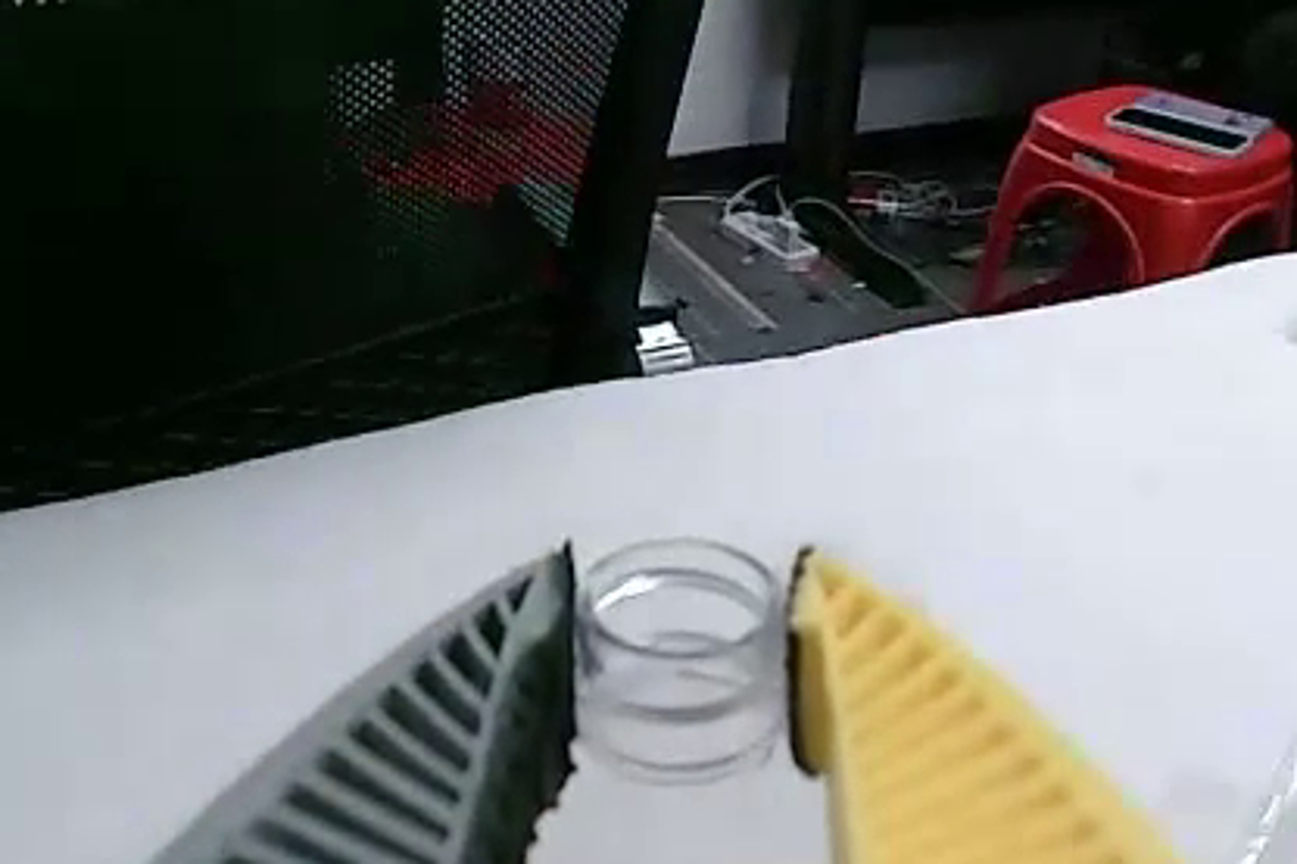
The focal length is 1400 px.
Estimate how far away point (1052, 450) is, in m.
0.424
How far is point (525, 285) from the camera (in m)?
0.629
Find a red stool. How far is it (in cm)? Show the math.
Location: (1170, 201)
Edges: (994, 209), (1289, 157)
Apparent span = sqrt((1289 - 994)**2 + (209 - 157)**2) = 300 px
Real span ~ 33.3 cm
Distance = focal length * real span / apparent span = 1400 * 33.3 / 300 = 155.4 cm
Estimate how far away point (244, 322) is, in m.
0.562
